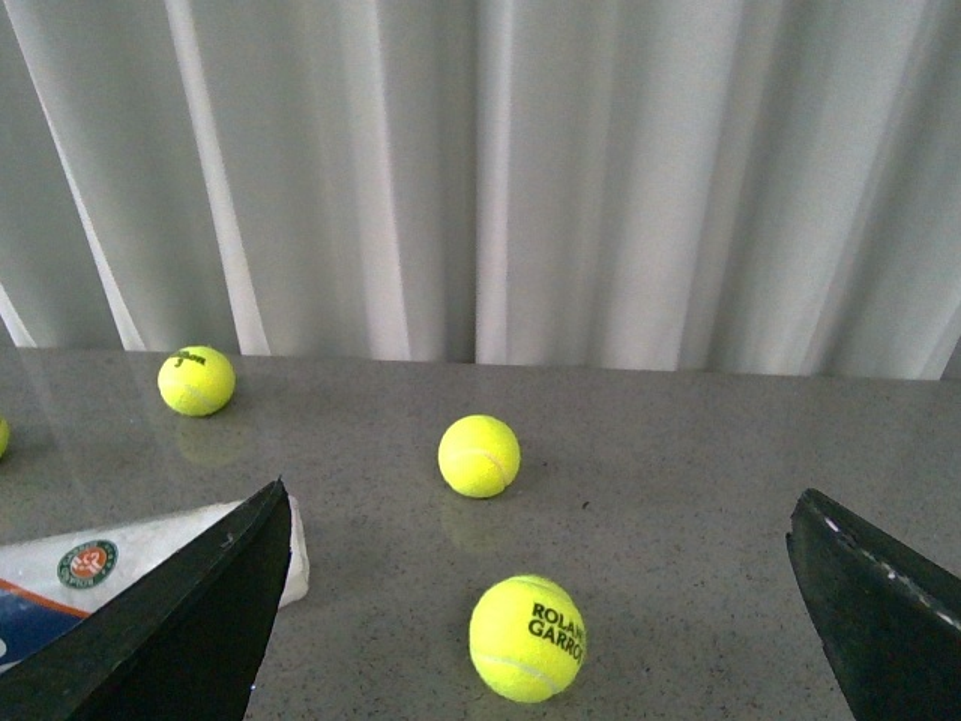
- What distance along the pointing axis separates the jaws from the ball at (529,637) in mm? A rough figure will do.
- About 129 mm, forward only.
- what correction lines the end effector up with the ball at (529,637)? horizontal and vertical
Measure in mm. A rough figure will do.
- Move 18 mm right and 217 mm down to align with the ball at (529,637).
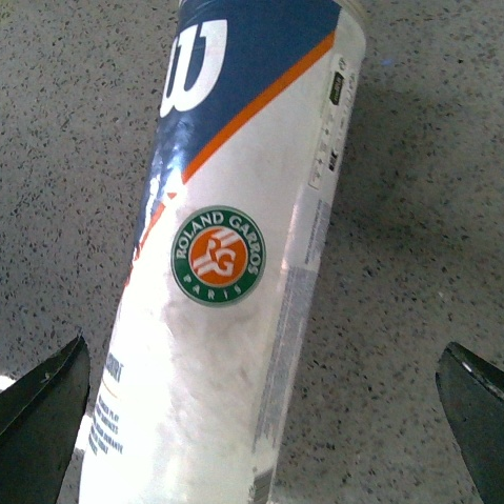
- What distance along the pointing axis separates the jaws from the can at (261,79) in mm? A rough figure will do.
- About 63 mm, forward only.
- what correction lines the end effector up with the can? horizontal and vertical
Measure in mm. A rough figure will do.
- Move 4 mm right and 53 mm up to align with the can.
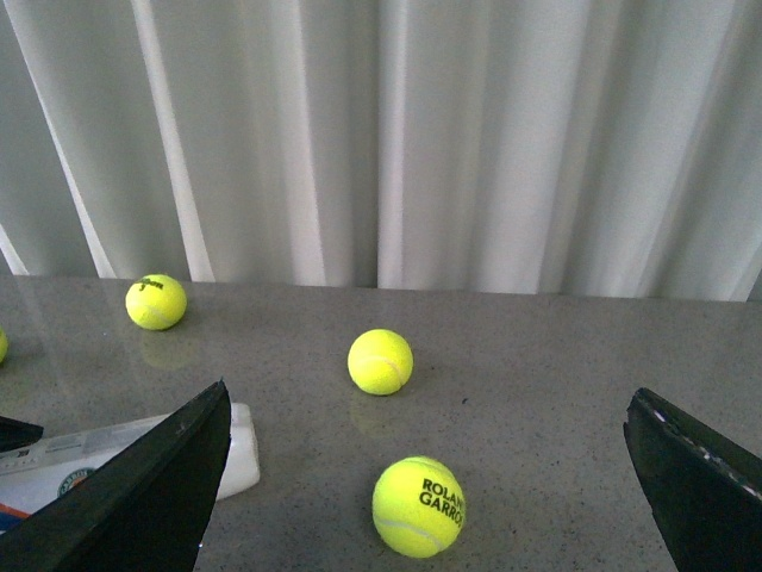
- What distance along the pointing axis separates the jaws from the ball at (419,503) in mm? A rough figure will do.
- About 130 mm, forward only.
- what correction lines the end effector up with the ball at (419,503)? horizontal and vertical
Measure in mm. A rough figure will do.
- Move 18 mm right and 216 mm down to align with the ball at (419,503).
